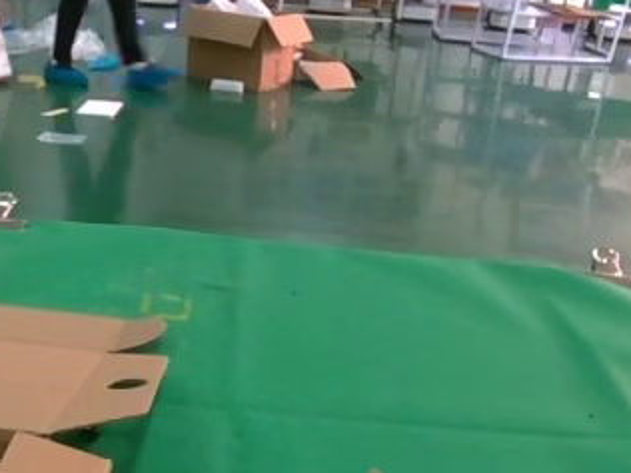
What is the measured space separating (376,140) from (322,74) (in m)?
0.842

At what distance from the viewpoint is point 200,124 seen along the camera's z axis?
349.2 centimetres

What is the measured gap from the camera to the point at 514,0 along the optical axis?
503.8cm

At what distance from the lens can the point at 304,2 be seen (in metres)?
5.575

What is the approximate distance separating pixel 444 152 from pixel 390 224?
836 mm

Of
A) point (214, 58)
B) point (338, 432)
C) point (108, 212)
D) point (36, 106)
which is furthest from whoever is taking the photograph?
point (214, 58)

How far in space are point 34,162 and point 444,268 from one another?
2495 mm

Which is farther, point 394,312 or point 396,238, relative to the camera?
point 396,238

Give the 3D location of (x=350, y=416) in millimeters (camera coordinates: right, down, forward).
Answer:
(22, 117, 519)

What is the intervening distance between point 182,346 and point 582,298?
353 millimetres

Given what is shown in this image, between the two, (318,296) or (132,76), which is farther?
(132,76)

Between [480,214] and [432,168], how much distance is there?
429 mm

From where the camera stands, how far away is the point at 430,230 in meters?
2.776

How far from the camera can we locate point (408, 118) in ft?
12.728

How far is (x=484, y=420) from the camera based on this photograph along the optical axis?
0.533 meters

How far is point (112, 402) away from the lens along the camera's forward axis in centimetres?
43.5

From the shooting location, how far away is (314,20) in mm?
5517

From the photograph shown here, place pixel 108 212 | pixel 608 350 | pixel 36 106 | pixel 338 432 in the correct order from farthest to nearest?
pixel 36 106 > pixel 108 212 > pixel 608 350 > pixel 338 432

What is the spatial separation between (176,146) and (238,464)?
286.0cm

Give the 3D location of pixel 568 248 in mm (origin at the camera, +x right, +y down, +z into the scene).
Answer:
(829, 40, 2742)

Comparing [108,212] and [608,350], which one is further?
[108,212]

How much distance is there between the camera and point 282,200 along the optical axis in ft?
9.415

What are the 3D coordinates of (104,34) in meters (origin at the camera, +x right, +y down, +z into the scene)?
(-1.280, -1.230, 4.640)
